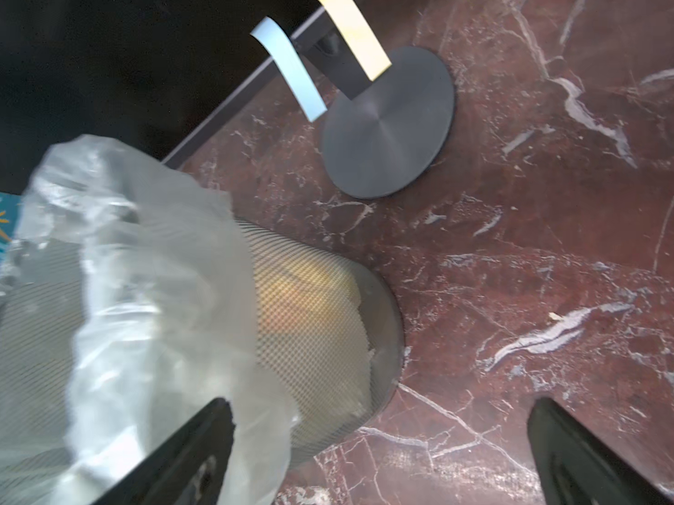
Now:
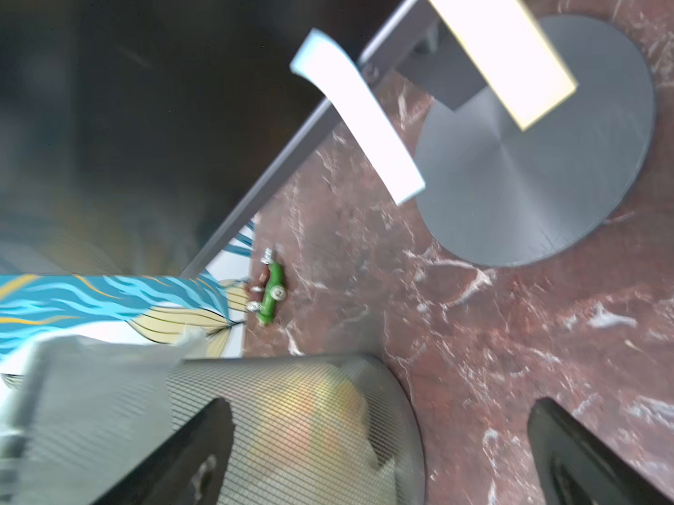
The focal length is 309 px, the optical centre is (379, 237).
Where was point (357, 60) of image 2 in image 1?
[289, 37]
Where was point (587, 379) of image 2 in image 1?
[423, 254]
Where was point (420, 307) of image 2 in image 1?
[325, 238]
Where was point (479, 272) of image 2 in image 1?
[366, 206]
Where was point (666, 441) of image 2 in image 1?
[456, 274]
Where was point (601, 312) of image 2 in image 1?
[430, 215]
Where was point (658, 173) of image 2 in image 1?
[456, 137]
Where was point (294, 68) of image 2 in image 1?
[252, 34]
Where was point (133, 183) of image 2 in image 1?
[116, 97]
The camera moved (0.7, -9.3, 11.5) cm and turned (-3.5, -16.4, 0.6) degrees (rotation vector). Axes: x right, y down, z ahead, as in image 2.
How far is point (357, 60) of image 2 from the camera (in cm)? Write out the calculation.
Same point in image 1: (289, 37)
Lens distortion: small, but non-square pixels can throw off triangulation
Estimated depth ≈ 13.5 cm
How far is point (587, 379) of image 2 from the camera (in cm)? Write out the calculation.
Same point in image 1: (423, 254)
Lens distortion: small, but non-square pixels can throw off triangulation
Estimated depth ≈ 20.7 cm
